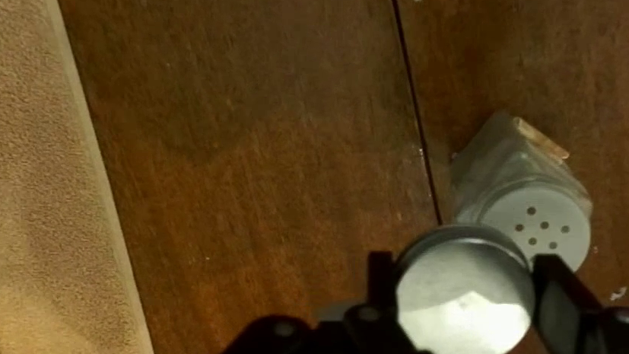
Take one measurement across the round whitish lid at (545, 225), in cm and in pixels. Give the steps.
Physical size ~ 3.8 cm
Edge pixels: (504, 193), (585, 256)
Size in the image = sqrt((585 - 504)**2 + (256 - 193)**2) = 103 px
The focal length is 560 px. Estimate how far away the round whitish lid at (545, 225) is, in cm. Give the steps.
Depth = focal length * physical size / size in the image = 560 * 3.8 / 103 = 20.7 cm
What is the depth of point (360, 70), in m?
0.288
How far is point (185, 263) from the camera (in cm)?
34.3
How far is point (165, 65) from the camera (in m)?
0.298
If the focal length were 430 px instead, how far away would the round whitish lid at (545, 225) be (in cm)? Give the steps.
Depth = focal length * physical size / size in the image = 430 * 3.8 / 103 = 15.9 cm
